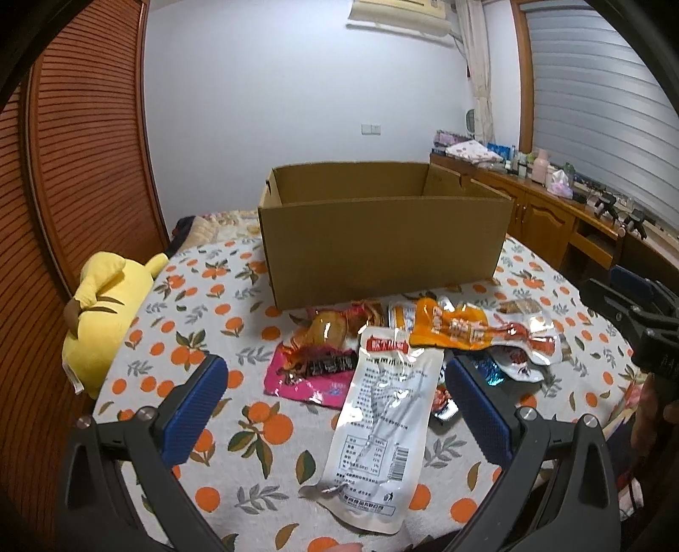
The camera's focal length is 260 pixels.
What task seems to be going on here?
Packaged snacks seem to be getting picked up with a gripper, perhaps to be put in the box.
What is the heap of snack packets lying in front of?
The packets are lying in front of a cardboard box.
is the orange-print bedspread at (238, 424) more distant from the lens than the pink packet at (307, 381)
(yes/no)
No
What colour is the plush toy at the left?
Yellow
